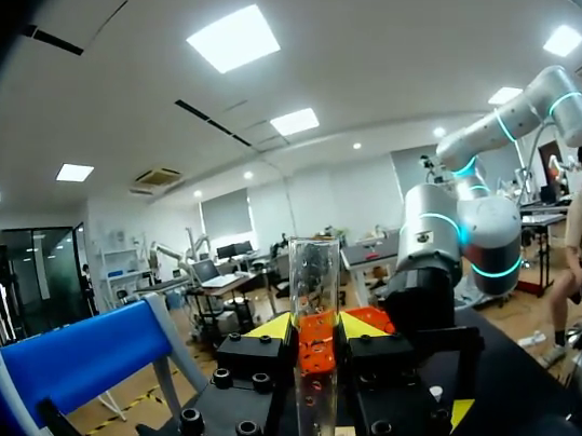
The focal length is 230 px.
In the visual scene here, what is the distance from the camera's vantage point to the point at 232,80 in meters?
1.925

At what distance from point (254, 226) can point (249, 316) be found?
3404 millimetres

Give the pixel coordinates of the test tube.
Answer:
(313,272)

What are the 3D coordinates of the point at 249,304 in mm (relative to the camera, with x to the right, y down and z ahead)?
(-544, 1108, 2775)

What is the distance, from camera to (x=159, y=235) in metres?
4.782

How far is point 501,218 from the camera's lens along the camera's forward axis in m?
0.218

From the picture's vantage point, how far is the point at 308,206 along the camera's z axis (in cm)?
535.2

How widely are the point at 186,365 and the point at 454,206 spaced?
44.5cm

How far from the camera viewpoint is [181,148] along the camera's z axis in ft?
9.867

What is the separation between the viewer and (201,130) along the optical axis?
8.844 ft

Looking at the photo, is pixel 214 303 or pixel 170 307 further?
pixel 170 307

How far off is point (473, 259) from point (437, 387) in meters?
0.214

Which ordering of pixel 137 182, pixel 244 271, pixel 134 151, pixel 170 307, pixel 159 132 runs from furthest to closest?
pixel 244 271 > pixel 170 307 > pixel 137 182 > pixel 134 151 > pixel 159 132

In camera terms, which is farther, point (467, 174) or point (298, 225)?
point (298, 225)

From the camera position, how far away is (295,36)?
1.473 metres

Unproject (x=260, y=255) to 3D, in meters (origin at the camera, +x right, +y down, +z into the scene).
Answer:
(-0.751, 0.912, 5.582)

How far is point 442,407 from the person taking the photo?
0.637ft

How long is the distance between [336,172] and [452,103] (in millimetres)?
3049
